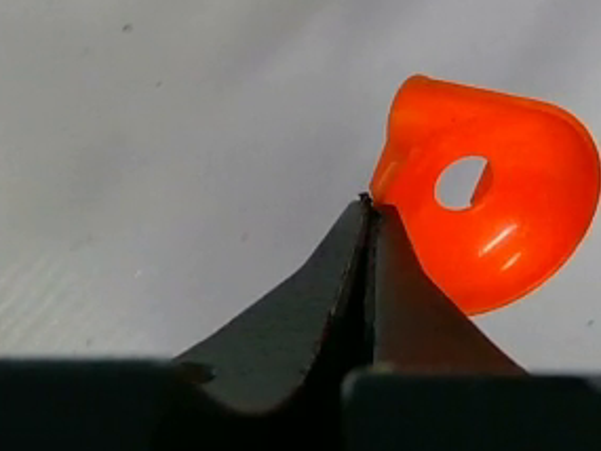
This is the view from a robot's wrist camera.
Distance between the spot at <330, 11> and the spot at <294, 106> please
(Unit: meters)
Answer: Approximately 0.041 meters.
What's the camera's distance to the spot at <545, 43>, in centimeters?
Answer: About 35.7 centimeters from the camera.
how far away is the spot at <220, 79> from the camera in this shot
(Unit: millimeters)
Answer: The spot at <220, 79> sits about 313 millimeters away.
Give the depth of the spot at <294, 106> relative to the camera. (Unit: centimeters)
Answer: About 32.3 centimeters.
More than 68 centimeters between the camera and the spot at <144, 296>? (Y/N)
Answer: N
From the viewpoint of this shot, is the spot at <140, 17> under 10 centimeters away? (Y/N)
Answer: N
